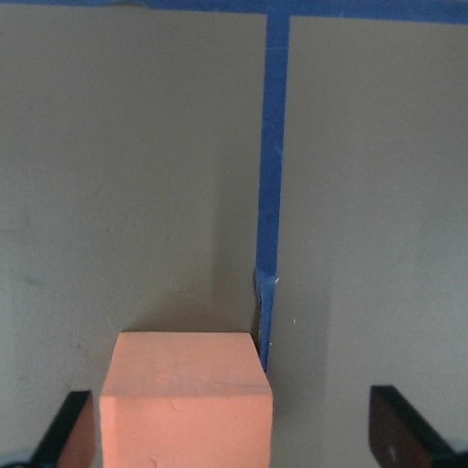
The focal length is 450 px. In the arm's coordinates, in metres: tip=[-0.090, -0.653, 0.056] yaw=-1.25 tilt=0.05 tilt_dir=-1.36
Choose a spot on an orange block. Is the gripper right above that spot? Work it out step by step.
Orange block: at (185, 403)
Going straight down, the gripper lands at: (228, 398)
Offset right in the picture: about -0.015 m
Offset up in the picture: about 0.002 m
Picture right, in the arm's axes = (cos(yaw), sin(yaw)) = (cos(-1.25), sin(-1.25)) = (0.315, -0.949)
Picture up, in the arm's axes = (-sin(yaw), cos(yaw)) = (0.949, 0.315)
Move = offset right * picture right + offset up * picture up = -0.015 * (0.315, -0.949) + 0.002 * (0.949, 0.315) = (-0.003, 0.015) m
Target = tip + move = (-0.090, -0.653) + (-0.003, 0.015) = (-0.093, -0.638) m
Length of the move = sqrt((-0.003)^2 + 0.015^2) = 0.015 m
Lined up (within 0.02 m)? 0.015 < 0.02, so yes
